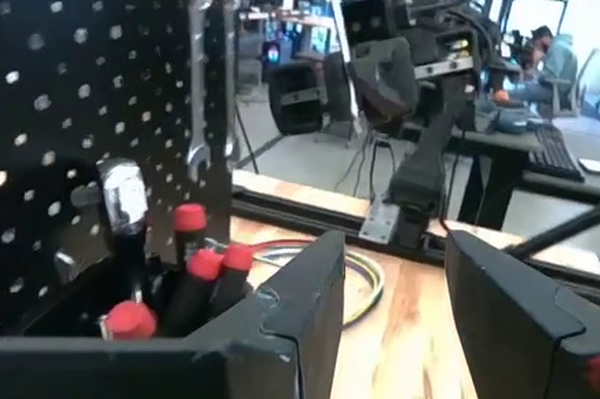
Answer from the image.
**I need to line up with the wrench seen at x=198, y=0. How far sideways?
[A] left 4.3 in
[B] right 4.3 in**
A

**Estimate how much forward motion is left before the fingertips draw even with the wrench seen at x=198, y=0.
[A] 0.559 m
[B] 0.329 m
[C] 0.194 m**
C

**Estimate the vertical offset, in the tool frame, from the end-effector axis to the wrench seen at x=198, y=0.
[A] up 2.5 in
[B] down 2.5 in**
A

